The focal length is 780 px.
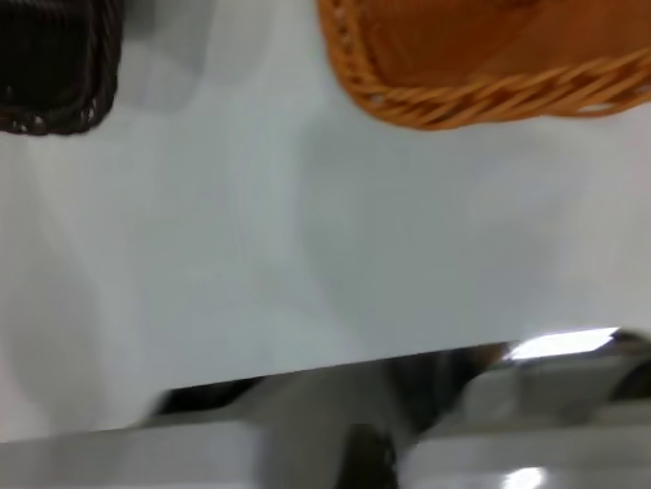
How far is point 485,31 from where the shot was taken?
13.60 inches

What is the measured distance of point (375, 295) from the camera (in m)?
0.429

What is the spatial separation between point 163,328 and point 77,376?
11.4 centimetres

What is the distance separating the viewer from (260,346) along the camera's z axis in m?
0.485

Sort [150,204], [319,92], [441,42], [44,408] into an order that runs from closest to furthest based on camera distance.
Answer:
[441,42]
[319,92]
[150,204]
[44,408]

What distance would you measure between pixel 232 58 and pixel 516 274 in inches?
7.56

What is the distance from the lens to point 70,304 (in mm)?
568

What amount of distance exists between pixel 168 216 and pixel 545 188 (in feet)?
0.778

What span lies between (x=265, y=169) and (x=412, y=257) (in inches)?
3.91

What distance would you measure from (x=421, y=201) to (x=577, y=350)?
0.104 meters

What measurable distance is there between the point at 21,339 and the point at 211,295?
0.705 ft

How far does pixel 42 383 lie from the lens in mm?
617

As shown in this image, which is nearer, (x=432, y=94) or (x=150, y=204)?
(x=432, y=94)

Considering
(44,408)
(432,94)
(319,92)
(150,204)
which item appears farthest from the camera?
(44,408)

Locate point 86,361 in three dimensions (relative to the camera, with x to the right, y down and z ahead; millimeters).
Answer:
(-181, 89, 580)

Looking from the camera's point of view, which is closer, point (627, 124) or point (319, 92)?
point (627, 124)

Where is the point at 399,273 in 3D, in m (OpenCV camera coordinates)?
(0.040, 0.015, 0.417)

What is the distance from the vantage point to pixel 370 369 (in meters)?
0.456

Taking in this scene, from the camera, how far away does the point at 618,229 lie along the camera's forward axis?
35.4 cm

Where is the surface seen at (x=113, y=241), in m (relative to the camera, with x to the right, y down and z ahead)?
(-0.144, -0.002, 0.524)

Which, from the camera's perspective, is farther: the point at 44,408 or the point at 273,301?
the point at 44,408

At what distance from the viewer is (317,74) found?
0.408m

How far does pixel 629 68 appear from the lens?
24.7cm
